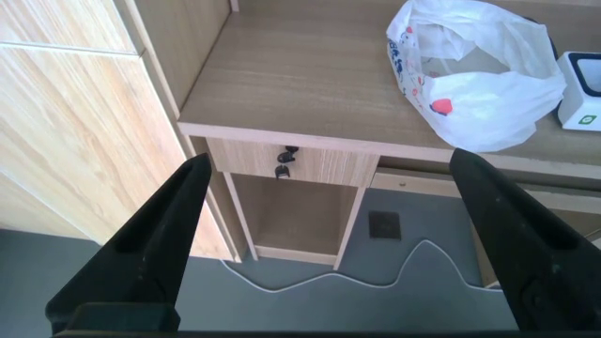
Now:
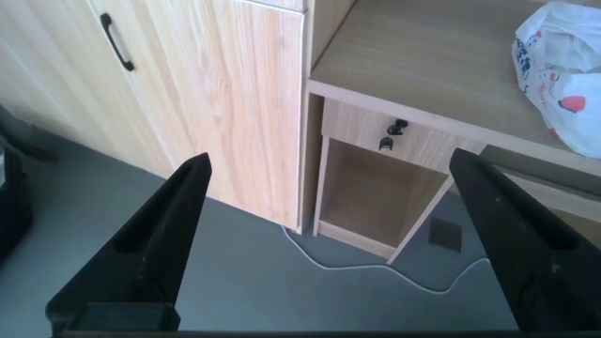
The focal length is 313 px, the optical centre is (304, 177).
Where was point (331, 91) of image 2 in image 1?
[206, 130]
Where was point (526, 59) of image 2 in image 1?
[398, 61]
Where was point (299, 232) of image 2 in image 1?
[238, 261]
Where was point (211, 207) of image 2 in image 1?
hidden
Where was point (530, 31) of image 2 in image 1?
[399, 28]
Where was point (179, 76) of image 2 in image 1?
[34, 138]
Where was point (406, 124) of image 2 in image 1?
[296, 149]
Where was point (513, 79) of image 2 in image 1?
[393, 80]
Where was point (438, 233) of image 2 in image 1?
[376, 226]
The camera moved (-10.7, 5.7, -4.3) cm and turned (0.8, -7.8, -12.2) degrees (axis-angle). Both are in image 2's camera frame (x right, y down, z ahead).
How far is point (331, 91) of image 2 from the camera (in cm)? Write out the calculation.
In image 1: (206, 130)
Lens distortion: small
With the camera's turn undone = (206, 130) rotated by (-0.8, 7.8, 12.2) degrees = (262, 121)
Parallax in x = 262 − 331 = -69 px
Pixels from centre = 262 − 304 = -42 px
Depth = (focal length × move right − pixels from centre × move ahead) ÷ parallax = (313 × (-10.7) − (-42) × (-4.3)) ÷ (-69) = (-3349.1 − 180.6) ÷ (-69) = -3529.7 ÷ (-69) = 51.2 cm
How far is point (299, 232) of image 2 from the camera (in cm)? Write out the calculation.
In image 1: (238, 261)
Lens distortion: small
With the camera's turn undone = (238, 261) rotated by (-0.8, 7.8, 12.2) degrees = (265, 253)
Parallax in x = 265 − 299 = -34 px
Pixels from centre = 265 − 304 = -39 px
Depth = (focal length × move right − pixels from centre × move ahead) ÷ parallax = (313 × (-10.7) − (-39) × (-4.3)) ÷ (-34) = (-3349.1 − 167.7) ÷ (-34) = -3516.8 ÷ (-34) = 103.4 cm
